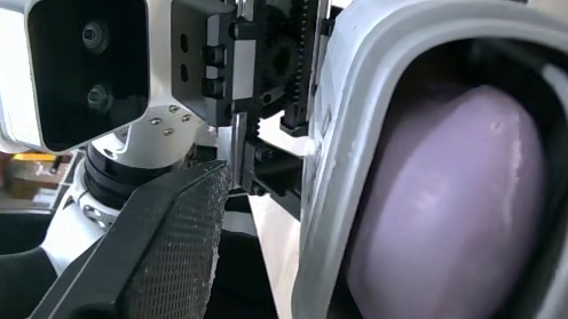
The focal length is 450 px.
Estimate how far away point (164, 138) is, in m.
0.262
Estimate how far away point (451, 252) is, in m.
0.057
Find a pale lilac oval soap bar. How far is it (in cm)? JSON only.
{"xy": [449, 222], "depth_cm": 5.6}
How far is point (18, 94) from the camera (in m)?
0.107
